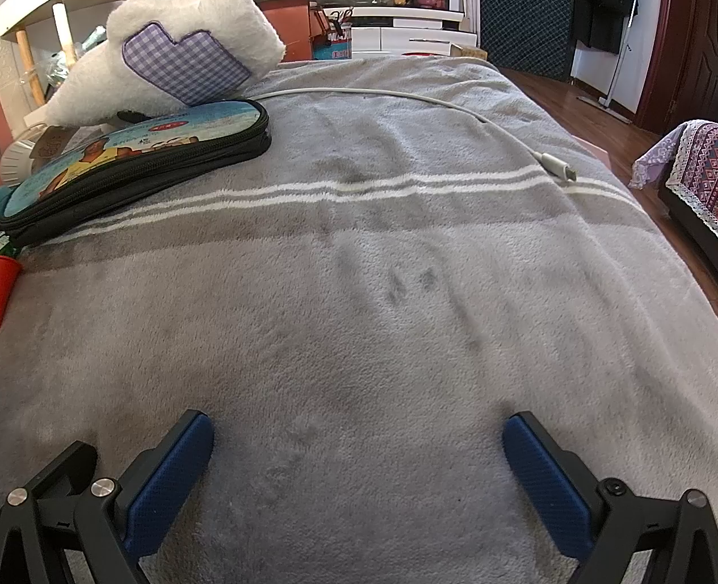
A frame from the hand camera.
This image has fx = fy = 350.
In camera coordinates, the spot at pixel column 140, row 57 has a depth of 25.2 cm.
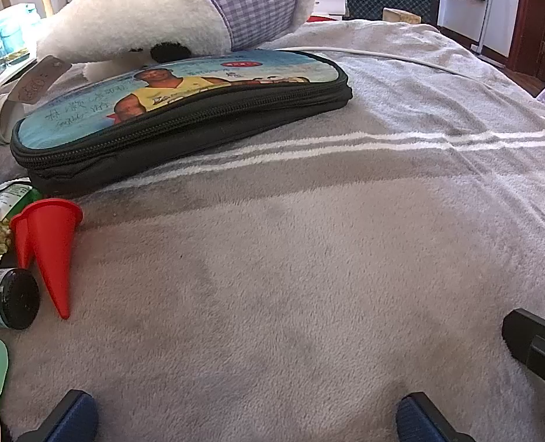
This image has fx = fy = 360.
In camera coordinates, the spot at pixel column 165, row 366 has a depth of 13.9 cm.
